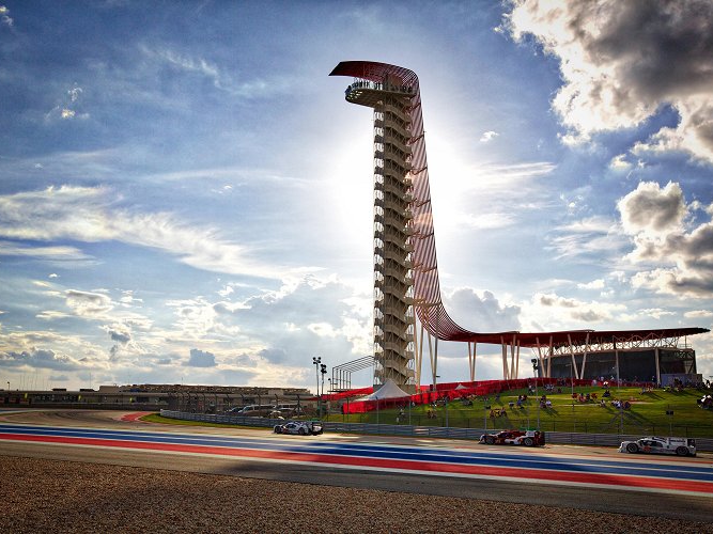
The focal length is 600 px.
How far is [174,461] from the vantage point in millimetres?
27509

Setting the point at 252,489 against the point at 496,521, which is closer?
the point at 496,521

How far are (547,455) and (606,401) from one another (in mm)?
29001

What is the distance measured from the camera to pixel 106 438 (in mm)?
38684

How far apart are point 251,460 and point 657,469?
18.5m

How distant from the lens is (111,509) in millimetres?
17570

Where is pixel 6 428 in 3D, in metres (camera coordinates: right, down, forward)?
(-25.84, 11.99, 44.23)

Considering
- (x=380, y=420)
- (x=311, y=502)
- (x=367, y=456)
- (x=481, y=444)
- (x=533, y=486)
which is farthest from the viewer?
(x=380, y=420)

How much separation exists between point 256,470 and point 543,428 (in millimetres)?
25876

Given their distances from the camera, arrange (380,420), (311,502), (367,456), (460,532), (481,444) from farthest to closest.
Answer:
1. (380,420)
2. (481,444)
3. (367,456)
4. (311,502)
5. (460,532)

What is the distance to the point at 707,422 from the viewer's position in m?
44.1

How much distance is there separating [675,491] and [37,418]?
186 ft

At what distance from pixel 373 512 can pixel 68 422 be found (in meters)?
44.8

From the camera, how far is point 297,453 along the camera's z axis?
31.9m

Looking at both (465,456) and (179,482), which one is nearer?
(179,482)

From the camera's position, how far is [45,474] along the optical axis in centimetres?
2354

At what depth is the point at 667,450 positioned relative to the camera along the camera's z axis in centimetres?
3370

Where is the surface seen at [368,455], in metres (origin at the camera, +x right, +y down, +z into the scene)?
(0.60, 9.78, 31.18)

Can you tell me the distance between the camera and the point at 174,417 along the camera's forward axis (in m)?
66.0

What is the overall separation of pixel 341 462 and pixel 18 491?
13.5m

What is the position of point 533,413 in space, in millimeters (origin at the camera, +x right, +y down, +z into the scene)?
(14827, 12314, 50545)

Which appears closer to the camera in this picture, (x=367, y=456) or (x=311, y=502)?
(x=311, y=502)

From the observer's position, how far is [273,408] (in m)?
70.3
